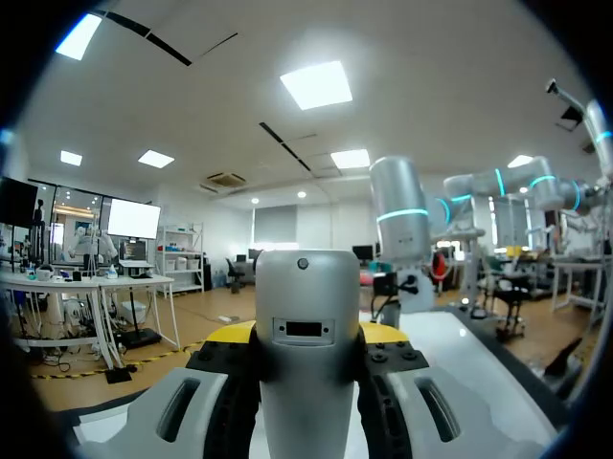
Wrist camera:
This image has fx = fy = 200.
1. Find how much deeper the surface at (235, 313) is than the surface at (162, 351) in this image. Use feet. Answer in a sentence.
Depth-wise, the surface at (235, 313) exceeds the surface at (162, 351) by 5.5 feet.
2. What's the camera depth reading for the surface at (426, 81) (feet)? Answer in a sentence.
The surface at (426, 81) sits 4.5 feet from the camera.
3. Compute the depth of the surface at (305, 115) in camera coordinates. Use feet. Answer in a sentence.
Relative to the camera, the surface at (305, 115) sits at a depth of 7.2 feet.
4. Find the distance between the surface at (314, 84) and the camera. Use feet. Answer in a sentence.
The distance between the camera and the surface at (314, 84) comes out to 5.2 feet.
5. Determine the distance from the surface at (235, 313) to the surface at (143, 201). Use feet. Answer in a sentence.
Taking depth into account, the surface at (235, 313) and the surface at (143, 201) are 12.9 feet apart.
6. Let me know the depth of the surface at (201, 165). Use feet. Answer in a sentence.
The depth at the surface at (201, 165) is 10.8 feet.
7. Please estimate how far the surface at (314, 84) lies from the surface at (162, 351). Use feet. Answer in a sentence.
The actual distance between the surface at (314, 84) and the surface at (162, 351) is close to 9.9 feet.
